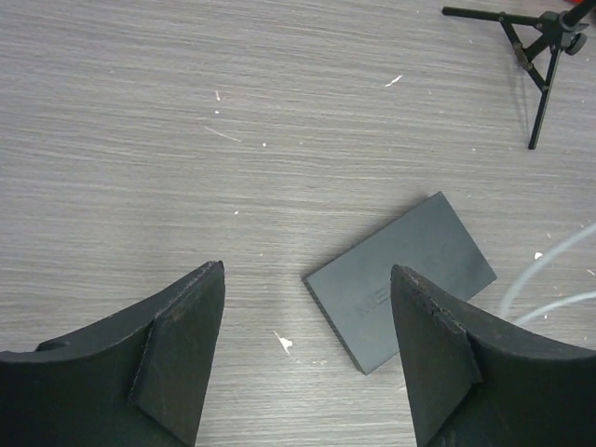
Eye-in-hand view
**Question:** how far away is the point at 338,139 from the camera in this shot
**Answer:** About 0.405 m

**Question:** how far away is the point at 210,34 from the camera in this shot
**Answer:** About 0.409 m

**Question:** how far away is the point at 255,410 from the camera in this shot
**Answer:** About 0.347 m

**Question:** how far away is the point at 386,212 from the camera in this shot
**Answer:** About 0.397 m

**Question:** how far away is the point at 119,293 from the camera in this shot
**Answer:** About 0.350 m

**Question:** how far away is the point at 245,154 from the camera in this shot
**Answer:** About 0.389 m

